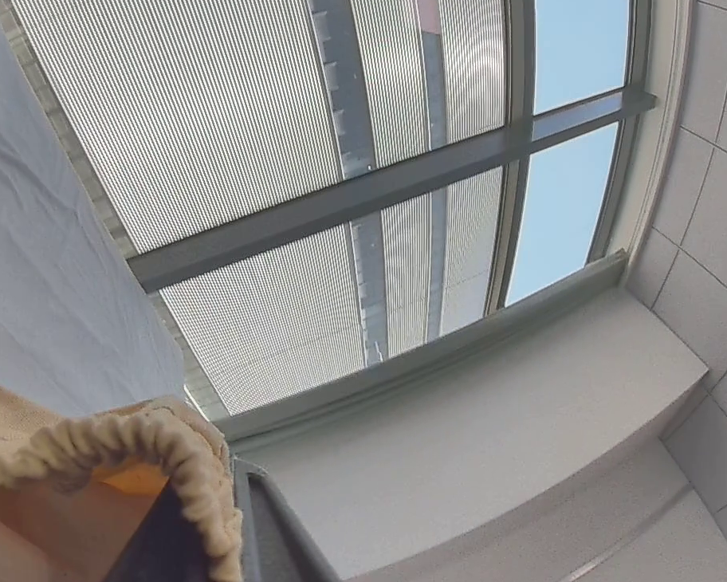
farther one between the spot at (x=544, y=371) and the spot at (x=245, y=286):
The spot at (x=544, y=371).
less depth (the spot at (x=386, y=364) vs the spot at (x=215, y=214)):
The spot at (x=215, y=214).
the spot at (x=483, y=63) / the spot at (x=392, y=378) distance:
1.44 meters.
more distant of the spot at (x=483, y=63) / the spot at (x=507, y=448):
The spot at (x=507, y=448).
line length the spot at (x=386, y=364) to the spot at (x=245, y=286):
0.91 meters.
